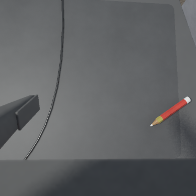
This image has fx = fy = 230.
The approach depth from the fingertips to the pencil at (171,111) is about 0.25 meters.
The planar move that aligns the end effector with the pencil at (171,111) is 0.08 meters right and 0.11 meters down.
